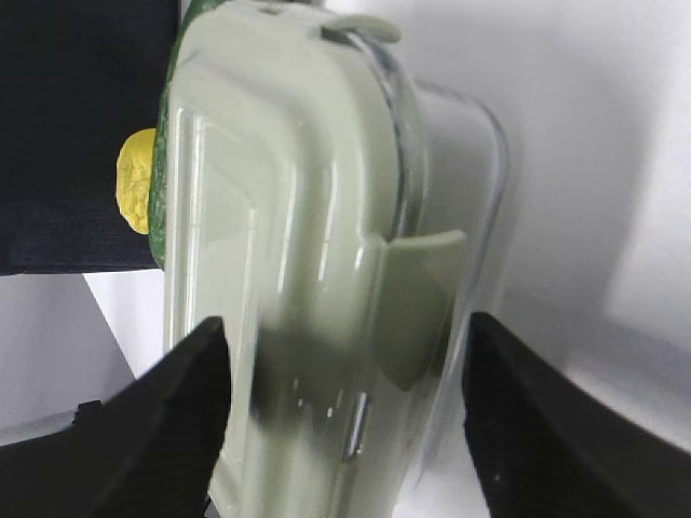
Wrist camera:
The real-world distance between the box located at (325,260) and pixel (209,464) is approximately 2 in.
A straight line from pixel (652,404) to pixel (444,48) would be 4 in long.
From the lens, pixel (65,176) is about 12 in away.
From where the picture was taken, the lid clip located at (416,308) is about 4 in away.
The 3D distance between pixel (646,307) and pixel (552,336) comes to 1 in.
The box located at (325,260) lies at roughly 4 in from the camera.
The picture puts pixel (552,336) at a depth of 5 in.
